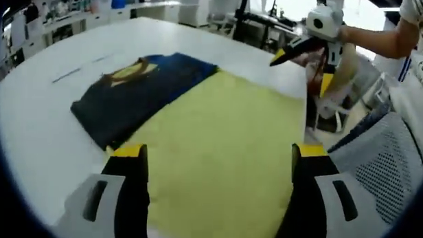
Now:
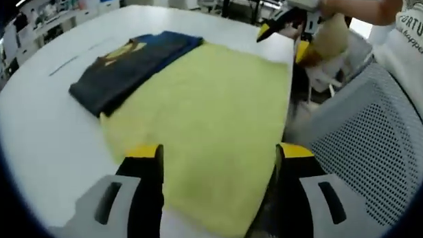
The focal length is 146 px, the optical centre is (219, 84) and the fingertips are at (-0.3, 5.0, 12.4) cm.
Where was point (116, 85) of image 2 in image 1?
[123, 113]
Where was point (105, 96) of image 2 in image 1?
[111, 126]
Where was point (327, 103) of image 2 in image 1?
[344, 147]
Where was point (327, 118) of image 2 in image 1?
[342, 164]
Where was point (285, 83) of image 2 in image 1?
[300, 120]
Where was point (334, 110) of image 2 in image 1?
[350, 155]
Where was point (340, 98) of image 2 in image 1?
[357, 145]
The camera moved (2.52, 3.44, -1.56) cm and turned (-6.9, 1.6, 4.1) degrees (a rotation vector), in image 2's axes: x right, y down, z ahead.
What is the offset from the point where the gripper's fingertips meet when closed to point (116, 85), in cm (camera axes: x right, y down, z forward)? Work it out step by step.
In image 1: (123, 113)
Lens distortion: too large to triangulate
Depth ≈ 21.8 cm
Right of the camera ≈ -18.7 cm
Down from the camera ≈ 0.2 cm
From the fingertips = (right, down, depth) − fingertips = (-18.7, 0.2, 21.8) − (-0.3, 5.0, 12.4) = (-18.4, -4.8, 9.4) cm
If I closed now, would that point be between the fingertips? no
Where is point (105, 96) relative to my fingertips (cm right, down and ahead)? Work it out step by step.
In image 1: (111, 126)
Lens distortion: too large to triangulate
Depth ≈ 19.2 cm
Right of the camera ≈ -19.3 cm
Down from the camera ≈ 2.0 cm
From the fingertips = (right, down, depth) − fingertips = (-19.3, 2.0, 19.2) − (-0.3, 5.0, 12.4) = (-19.0, -3.0, 6.8) cm
If I closed now, would that point be between the fingertips? no
